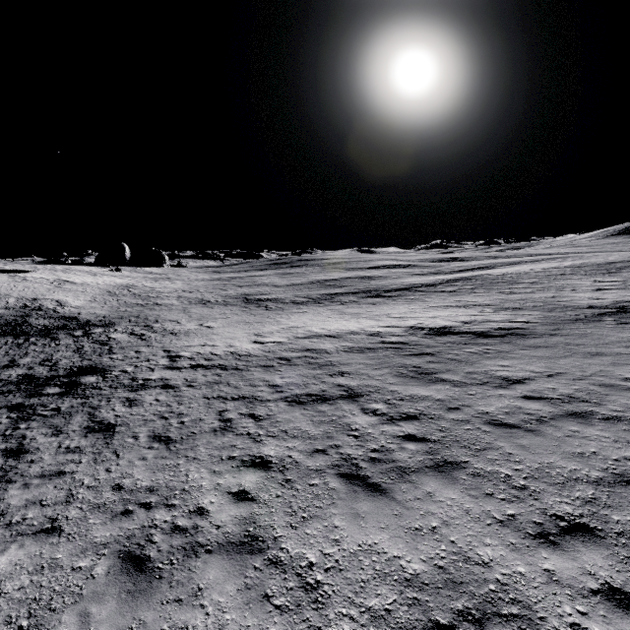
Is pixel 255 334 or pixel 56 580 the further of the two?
pixel 255 334

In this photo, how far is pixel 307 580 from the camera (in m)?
4.55

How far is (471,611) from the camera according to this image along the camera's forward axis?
3.95 m

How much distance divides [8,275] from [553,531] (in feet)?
224

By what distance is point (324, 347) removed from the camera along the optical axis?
1655 cm

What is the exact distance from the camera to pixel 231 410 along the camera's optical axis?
1022 cm

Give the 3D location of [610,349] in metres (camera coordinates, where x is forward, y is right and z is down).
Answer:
(11.60, 10.89, 1.29)

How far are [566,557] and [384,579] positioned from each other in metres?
2.61

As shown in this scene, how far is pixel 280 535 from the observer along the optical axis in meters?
5.34

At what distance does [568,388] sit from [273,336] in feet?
49.0

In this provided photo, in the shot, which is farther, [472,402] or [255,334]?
[255,334]

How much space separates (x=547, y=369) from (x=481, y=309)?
1133 cm

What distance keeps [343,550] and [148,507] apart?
4025 mm

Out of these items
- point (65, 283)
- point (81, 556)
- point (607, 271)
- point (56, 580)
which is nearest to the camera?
point (56, 580)

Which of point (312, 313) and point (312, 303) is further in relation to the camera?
point (312, 303)

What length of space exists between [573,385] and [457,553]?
24.6 ft

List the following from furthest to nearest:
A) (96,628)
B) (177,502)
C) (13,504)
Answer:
(13,504) → (177,502) → (96,628)

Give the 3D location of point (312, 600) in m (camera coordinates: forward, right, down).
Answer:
(4.27, -0.03, 3.88)

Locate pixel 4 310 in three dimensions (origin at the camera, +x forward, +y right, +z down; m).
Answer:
(31.50, -31.06, -0.44)

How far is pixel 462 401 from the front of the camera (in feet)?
30.7

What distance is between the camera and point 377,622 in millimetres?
3947

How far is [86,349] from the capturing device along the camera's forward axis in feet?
67.5

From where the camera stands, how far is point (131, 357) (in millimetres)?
17953
